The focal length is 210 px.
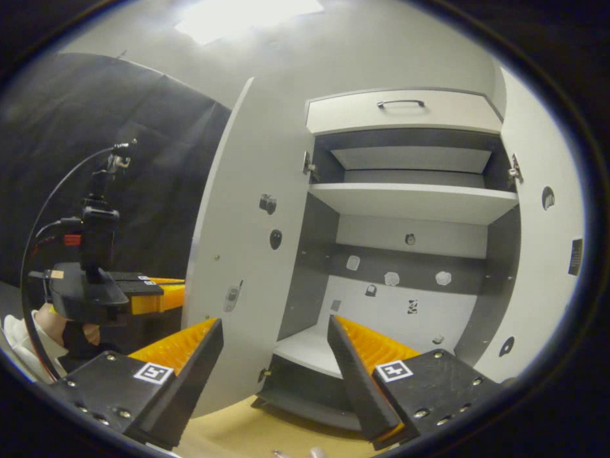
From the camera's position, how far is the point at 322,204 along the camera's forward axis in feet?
1.96

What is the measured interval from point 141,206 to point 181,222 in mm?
182

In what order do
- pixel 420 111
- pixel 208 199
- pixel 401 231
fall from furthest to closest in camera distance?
pixel 401 231 > pixel 420 111 > pixel 208 199

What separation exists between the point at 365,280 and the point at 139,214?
818mm

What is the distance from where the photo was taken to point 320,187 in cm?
44.7

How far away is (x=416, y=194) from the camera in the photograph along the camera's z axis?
0.35 meters

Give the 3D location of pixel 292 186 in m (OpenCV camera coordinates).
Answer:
(-0.023, -0.096, 0.410)

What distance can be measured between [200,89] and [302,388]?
4.492 feet

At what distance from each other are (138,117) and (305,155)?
64.7 cm

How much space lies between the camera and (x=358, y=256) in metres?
0.68

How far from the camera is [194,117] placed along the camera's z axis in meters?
0.67

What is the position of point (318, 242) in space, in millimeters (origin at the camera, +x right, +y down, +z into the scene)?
(39, 44, 604)

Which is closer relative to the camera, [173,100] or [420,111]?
[420,111]

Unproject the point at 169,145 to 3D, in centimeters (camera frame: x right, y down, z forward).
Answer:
(-50.1, -37.2, 61.0)

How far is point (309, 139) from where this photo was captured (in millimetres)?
461

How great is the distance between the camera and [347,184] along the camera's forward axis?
40.3 cm

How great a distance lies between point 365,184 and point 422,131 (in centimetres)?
21.0

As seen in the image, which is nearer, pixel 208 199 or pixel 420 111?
pixel 208 199

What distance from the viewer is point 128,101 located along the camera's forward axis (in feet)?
1.32

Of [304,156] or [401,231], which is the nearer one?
[304,156]

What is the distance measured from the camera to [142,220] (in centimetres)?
56.9

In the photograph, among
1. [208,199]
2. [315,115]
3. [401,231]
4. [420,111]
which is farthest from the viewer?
[401,231]

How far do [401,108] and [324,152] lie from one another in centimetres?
28.0
